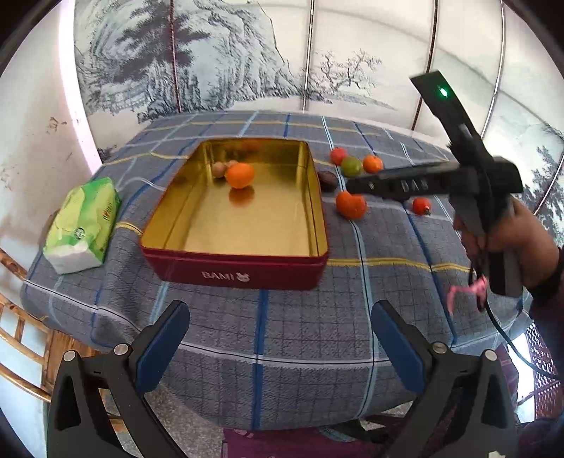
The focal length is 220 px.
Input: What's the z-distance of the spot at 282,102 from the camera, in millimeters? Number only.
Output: 717
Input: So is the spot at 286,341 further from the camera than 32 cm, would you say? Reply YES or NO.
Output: NO
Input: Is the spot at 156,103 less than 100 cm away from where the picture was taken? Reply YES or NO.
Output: YES
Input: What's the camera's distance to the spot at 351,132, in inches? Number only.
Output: 20.1
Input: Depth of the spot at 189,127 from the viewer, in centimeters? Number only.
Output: 50.4
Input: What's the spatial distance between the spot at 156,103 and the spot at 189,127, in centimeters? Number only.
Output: 35.7
